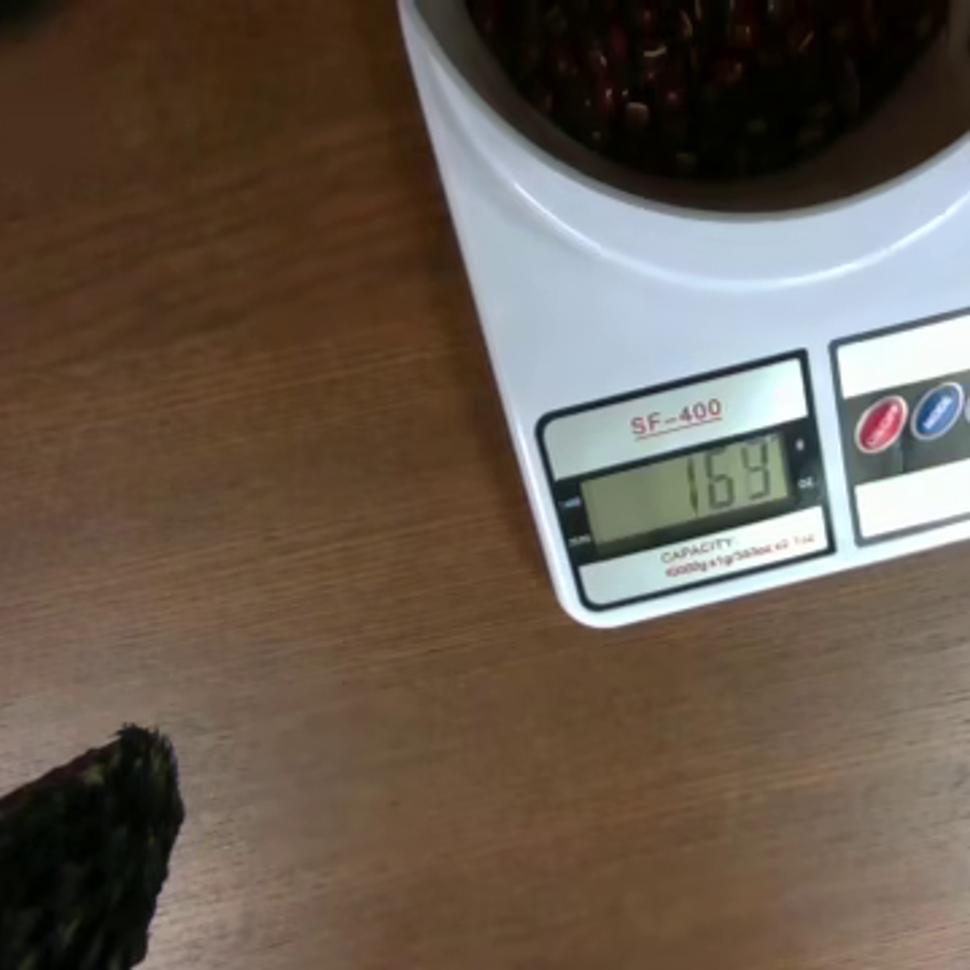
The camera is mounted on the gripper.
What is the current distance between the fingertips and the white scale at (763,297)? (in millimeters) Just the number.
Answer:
142
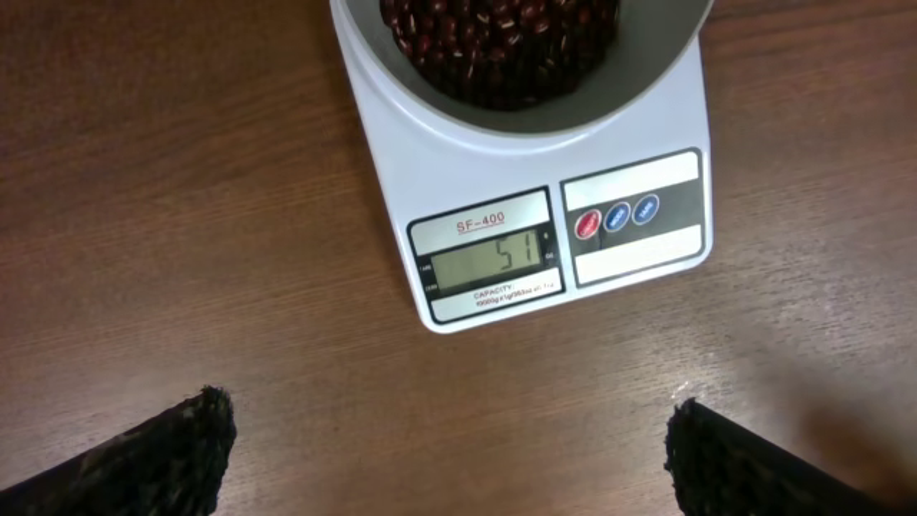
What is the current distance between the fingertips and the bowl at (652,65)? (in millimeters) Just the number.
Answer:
129
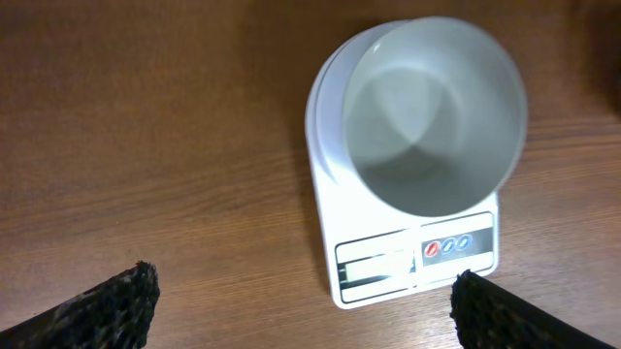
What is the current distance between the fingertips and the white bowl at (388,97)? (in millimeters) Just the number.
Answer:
171
